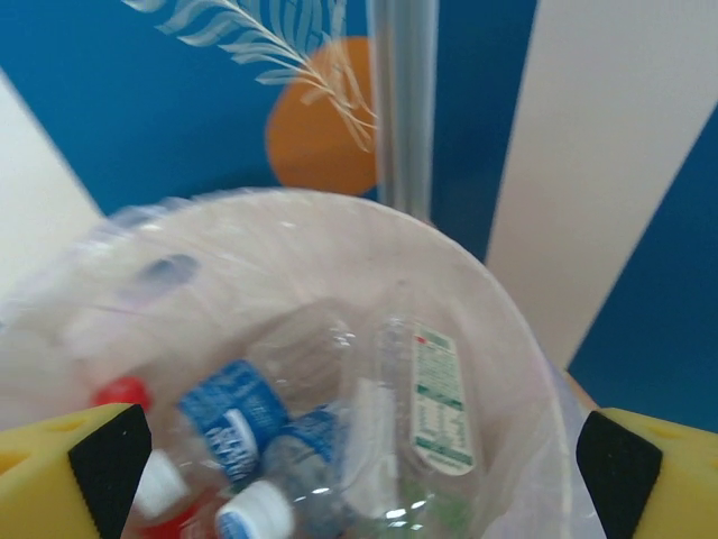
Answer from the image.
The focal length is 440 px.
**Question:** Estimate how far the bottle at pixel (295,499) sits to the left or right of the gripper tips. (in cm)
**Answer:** 3.1 centimeters left

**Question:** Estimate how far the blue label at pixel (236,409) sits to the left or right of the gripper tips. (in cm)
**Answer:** 7.0 centimeters left

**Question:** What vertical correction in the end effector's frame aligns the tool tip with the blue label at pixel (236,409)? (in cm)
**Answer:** 10.7 centimeters down

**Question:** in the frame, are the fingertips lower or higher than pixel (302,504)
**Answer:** higher

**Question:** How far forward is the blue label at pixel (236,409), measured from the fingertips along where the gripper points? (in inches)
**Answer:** 4.5 inches

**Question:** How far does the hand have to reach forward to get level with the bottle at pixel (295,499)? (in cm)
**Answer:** 6.9 centimeters

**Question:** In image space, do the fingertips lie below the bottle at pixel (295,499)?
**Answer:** no

